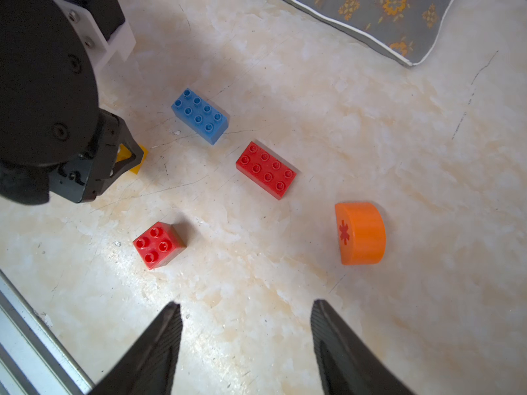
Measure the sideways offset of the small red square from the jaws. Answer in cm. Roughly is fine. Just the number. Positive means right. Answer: -8
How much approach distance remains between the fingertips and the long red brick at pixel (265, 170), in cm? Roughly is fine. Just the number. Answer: 18
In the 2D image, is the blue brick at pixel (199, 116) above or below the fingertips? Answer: above
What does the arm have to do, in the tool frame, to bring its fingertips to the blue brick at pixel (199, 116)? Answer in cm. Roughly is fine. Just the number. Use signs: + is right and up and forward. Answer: [-6, 5, 21]
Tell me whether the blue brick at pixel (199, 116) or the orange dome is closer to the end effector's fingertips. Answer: orange dome
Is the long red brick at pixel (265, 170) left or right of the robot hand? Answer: right
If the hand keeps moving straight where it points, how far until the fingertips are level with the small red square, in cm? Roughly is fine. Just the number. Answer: 11
